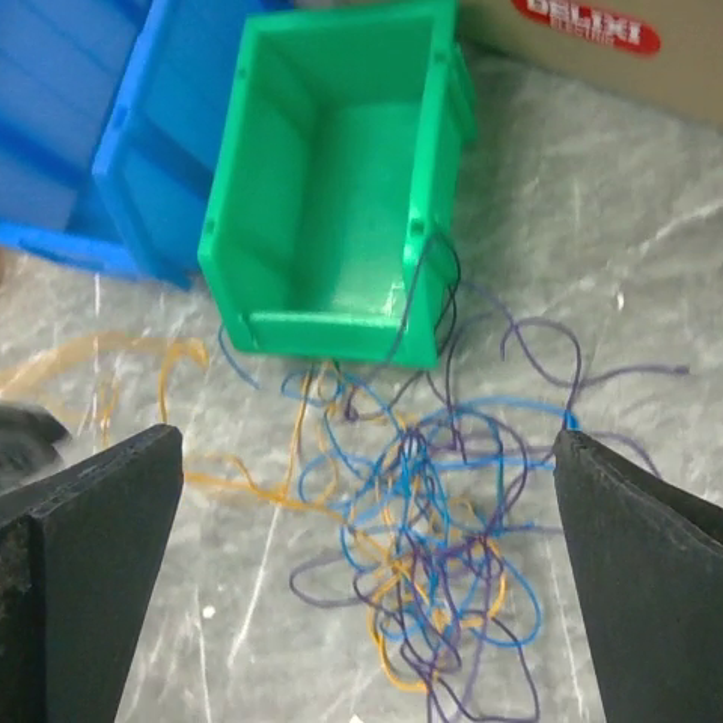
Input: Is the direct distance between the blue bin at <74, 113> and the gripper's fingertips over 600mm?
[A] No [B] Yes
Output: A
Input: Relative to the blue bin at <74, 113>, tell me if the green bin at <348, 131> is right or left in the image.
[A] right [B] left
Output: A
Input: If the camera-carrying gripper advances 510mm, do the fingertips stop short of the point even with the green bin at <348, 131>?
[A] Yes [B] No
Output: B
